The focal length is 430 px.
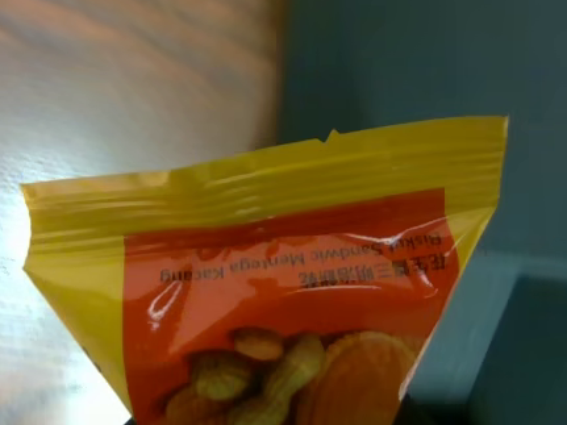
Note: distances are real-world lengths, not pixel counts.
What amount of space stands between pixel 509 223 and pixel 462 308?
0.409 ft

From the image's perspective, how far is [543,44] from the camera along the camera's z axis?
19.7cm

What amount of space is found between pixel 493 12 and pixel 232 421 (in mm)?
205

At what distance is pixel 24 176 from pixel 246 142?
0.11 meters

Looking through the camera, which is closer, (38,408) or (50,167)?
(50,167)

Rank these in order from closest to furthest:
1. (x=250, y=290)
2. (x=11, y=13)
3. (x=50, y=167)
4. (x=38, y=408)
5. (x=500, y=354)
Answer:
(x=250, y=290)
(x=11, y=13)
(x=50, y=167)
(x=38, y=408)
(x=500, y=354)

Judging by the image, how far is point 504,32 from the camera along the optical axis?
19.1 centimetres

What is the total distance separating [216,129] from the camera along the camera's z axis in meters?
0.22

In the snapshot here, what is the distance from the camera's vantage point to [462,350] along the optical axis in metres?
0.30

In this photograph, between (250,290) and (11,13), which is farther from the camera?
(11,13)

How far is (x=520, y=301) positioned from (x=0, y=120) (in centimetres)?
31.7

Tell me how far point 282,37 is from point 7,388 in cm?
24.9

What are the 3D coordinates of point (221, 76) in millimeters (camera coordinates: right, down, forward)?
(-30, -66, 209)

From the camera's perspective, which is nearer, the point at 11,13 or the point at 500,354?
the point at 11,13

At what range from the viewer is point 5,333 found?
231 millimetres

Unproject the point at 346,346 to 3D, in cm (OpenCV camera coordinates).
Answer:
(0.8, 1.7, 5.5)

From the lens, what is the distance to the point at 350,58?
0.18 meters

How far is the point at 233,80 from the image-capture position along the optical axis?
0.21m

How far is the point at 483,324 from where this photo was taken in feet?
0.97

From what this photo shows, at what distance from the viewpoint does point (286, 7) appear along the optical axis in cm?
20.4

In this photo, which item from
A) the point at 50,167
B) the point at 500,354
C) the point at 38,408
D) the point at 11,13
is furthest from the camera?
the point at 500,354

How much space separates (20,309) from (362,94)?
0.21 meters

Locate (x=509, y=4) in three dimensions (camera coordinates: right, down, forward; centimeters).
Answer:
(10.2, -9.4, 19.4)
